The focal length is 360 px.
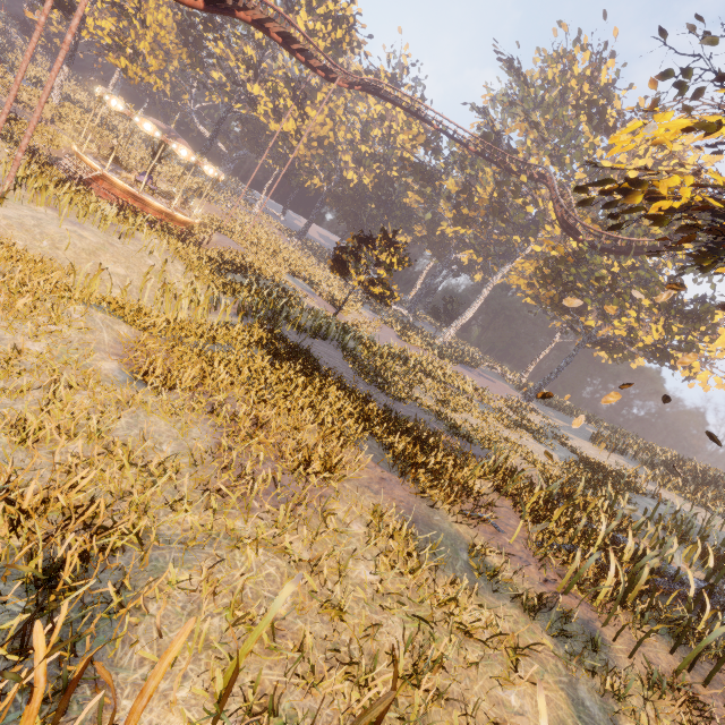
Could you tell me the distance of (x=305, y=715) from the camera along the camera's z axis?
2783 millimetres

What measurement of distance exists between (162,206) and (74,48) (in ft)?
88.7

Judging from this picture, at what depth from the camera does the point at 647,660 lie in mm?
5137

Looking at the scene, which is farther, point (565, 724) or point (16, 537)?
point (565, 724)

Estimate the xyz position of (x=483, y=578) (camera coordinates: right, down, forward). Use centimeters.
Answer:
(187, 334, 561)

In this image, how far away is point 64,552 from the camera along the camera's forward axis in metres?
3.03

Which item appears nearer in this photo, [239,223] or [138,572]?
[138,572]

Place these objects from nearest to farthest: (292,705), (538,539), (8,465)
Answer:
(292,705) → (8,465) → (538,539)

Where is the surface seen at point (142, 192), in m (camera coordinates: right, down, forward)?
(-13.27, -10.27, 21.83)

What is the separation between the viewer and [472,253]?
5456cm

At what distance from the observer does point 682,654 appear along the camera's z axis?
5.90 meters

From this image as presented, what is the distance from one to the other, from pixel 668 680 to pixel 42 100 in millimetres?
20436

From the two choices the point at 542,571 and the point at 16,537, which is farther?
the point at 542,571

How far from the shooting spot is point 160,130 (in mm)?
20719

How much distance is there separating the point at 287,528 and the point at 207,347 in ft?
22.2

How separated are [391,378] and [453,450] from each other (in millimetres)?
5860

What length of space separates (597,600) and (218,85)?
68.7m

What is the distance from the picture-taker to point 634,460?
25.3 m

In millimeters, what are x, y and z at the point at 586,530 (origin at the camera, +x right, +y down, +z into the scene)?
(5492, 4129, 8898)

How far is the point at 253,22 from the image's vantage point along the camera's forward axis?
59.9ft

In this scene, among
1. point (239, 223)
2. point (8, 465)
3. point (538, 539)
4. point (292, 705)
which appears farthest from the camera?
point (239, 223)

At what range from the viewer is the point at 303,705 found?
2955 mm

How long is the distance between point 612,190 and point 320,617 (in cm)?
844
